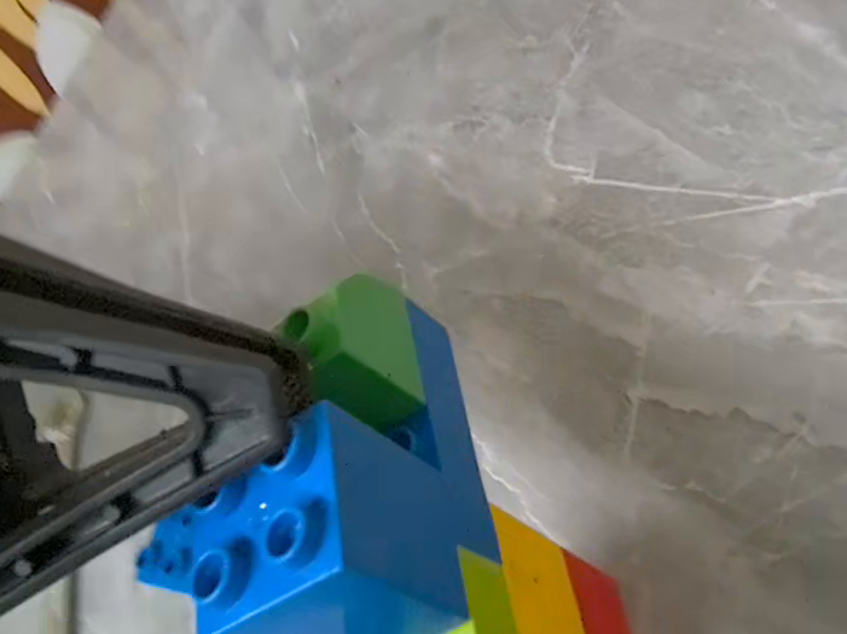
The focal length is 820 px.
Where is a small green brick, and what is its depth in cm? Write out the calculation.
Pixel: (351, 327)
Edges: (327, 291), (403, 421)
Size in pixels = sqrt((403 - 327)^2 + (421 - 291)^2) = 151 px
Real size ≈ 3.1 cm
Depth = focal length * real size / size in pixels = 820 * 3.1 / 151 = 16.8 cm
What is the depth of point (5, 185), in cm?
65.9
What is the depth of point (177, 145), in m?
0.498
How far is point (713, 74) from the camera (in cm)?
31.5
